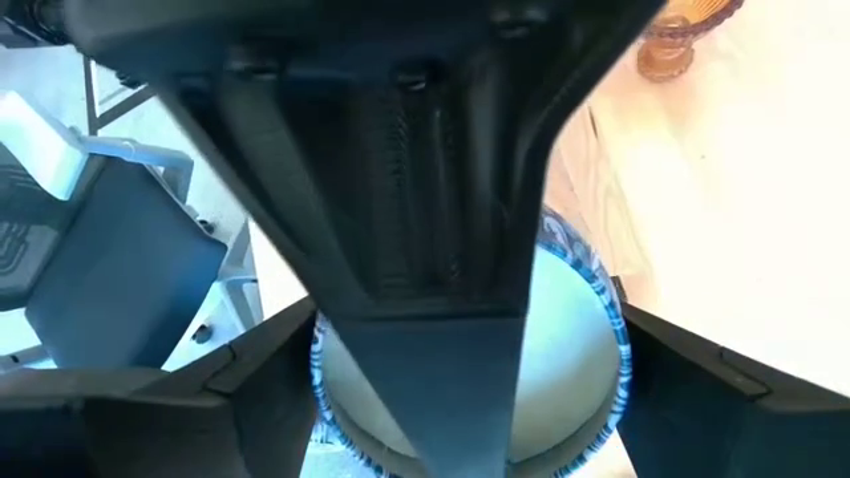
* **alignment offset from the gripper axis to the blue-patterned holder at (559, 239):** right by 1 inch; up by 1 inch
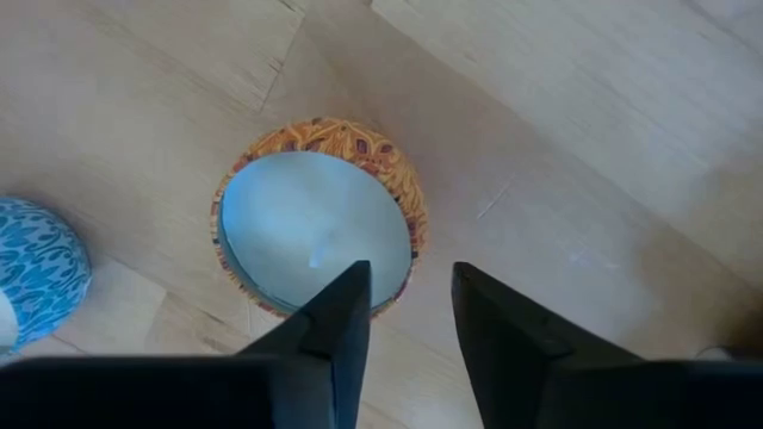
* **alignment offset from the gripper axis to the round orange-patterned candle jar at (318, 209):** left by 1 inch; up by 1 inch
